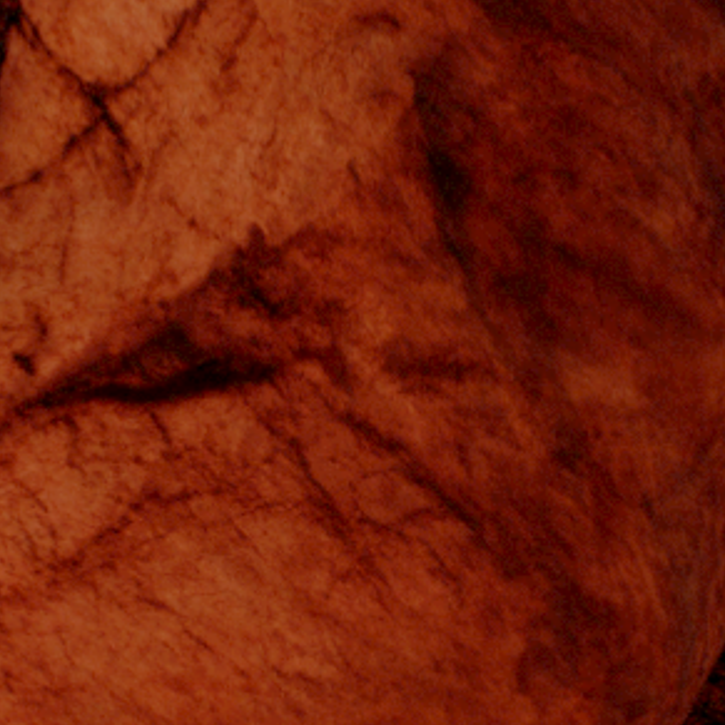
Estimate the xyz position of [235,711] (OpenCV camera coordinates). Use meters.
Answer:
(-1.08, 2.98, 6.36)

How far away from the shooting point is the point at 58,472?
665 centimetres

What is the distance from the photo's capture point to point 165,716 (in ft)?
20.9

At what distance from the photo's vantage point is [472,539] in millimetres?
6811

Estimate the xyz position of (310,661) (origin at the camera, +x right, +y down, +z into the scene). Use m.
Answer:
(-0.44, 2.56, 6.44)

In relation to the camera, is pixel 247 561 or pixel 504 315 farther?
pixel 504 315

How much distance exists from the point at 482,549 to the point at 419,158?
3.33m

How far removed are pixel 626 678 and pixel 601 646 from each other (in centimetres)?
45

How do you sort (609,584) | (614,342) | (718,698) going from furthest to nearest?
(718,698) > (614,342) > (609,584)

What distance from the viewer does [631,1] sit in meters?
7.89

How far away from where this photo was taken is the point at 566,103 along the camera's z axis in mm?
7315

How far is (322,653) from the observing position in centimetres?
645

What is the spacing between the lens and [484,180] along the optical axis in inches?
285

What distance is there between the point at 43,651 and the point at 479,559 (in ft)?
12.5

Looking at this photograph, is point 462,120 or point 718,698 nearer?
point 462,120

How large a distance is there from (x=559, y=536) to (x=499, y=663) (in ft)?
4.06

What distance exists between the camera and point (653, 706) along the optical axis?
7.03m

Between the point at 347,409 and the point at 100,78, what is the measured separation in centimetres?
360

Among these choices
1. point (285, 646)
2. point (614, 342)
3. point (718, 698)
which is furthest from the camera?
point (718, 698)

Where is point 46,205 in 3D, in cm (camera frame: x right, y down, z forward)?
(-282, -131, 762)

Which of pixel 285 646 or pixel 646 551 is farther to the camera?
pixel 646 551

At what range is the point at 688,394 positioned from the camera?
25.1 ft

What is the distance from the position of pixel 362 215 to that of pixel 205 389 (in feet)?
6.36
